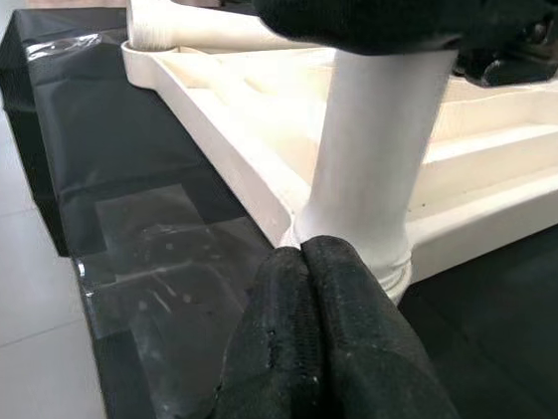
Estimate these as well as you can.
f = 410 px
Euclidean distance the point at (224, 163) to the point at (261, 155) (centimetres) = 3
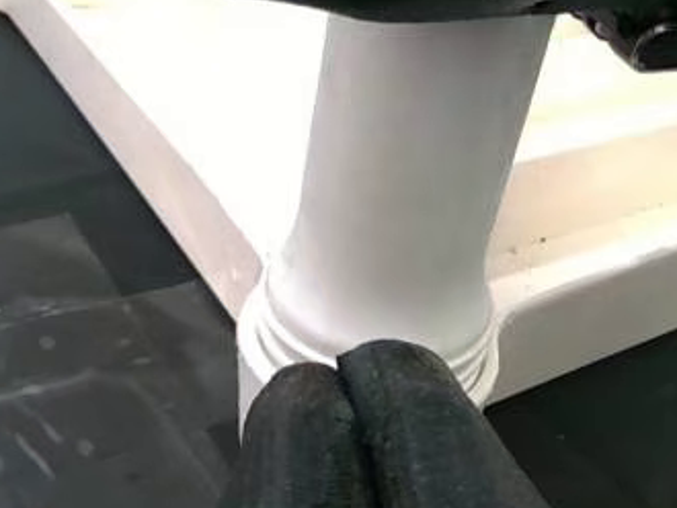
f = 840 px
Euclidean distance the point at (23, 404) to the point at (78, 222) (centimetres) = 7
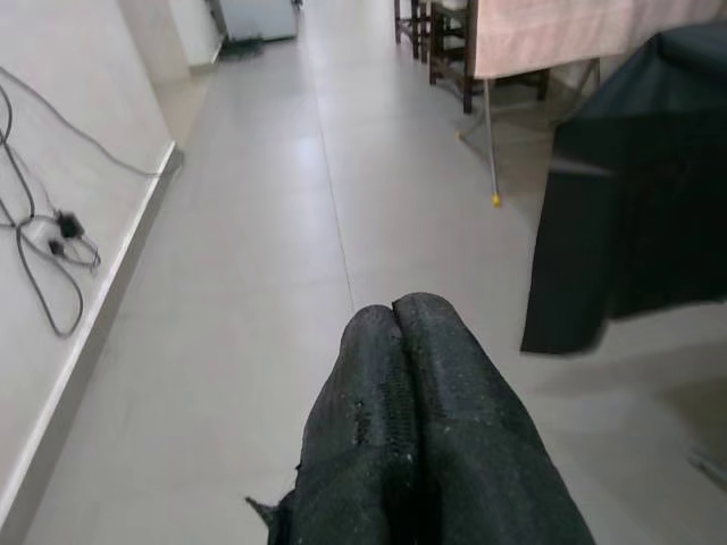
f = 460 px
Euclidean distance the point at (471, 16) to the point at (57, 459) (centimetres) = 121
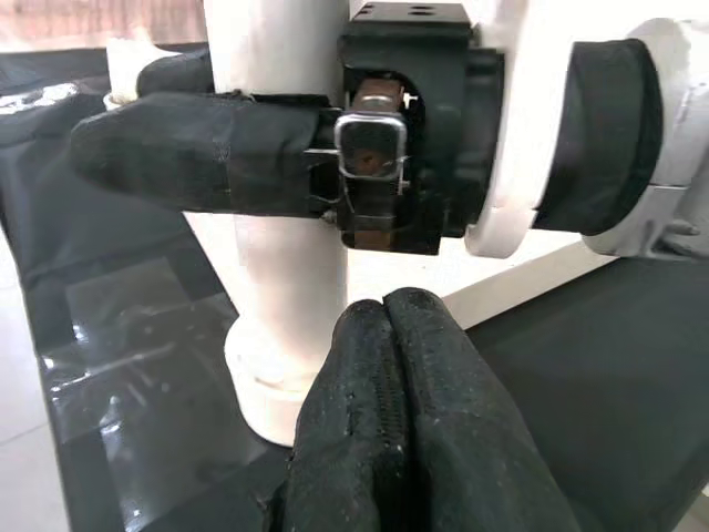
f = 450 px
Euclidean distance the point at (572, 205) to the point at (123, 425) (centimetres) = 17
